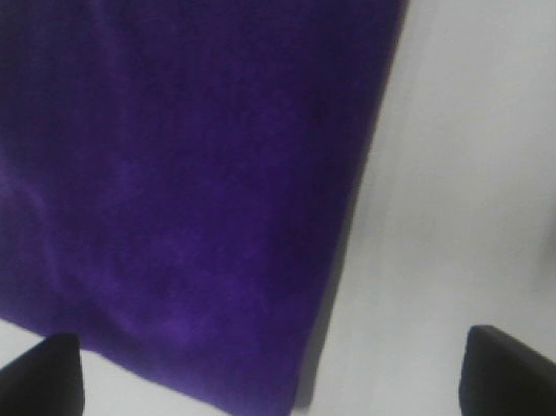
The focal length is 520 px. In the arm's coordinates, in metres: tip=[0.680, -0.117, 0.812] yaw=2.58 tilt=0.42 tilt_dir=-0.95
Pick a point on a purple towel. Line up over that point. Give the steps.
Purple towel: at (168, 144)
Spot straight below the gripper: (339, 283)
Error right in the image ≈ -0.067 m
Error up in the image ≈ 0.046 m
Image right, in the arm's axes = (cos(yaw), sin(yaw)) = (cos(2.58), sin(2.58)) = (-0.846, 0.533)
Image up, in the arm's axes = (-sin(yaw), cos(yaw)) = (-0.533, -0.846)
Move = error right × image right + error up × image up = -0.067 × (-0.846, 0.533) + 0.046 × (-0.533, -0.846) = (0.032, -0.075) m
New position = tip + move = (0.680, -0.117) + (0.032, -0.075) = (0.712, -0.192) m
Distance to move = √(0.032² + (-0.075)²) = 0.082 m
Lined up to begin with (within 0.02 m)? 0.082 ≥ 0.02, so no
